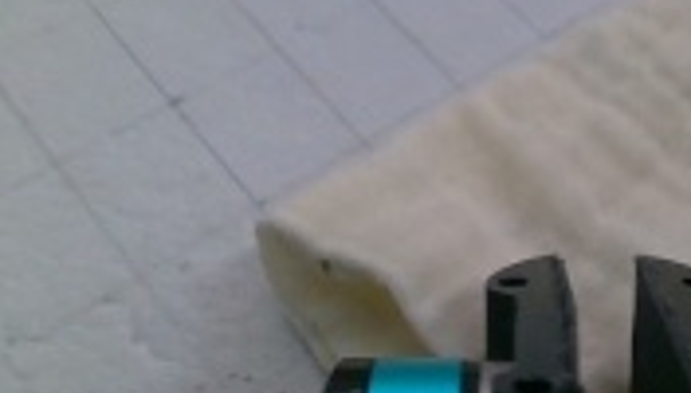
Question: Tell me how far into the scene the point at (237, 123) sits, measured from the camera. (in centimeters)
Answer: 14.3

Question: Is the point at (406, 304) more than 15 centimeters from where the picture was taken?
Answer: no

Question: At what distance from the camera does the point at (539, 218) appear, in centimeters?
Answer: 11.1

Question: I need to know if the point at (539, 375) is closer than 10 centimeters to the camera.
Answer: yes

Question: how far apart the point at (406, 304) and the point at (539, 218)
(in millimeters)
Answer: 24

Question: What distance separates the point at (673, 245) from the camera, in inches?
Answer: 4.3

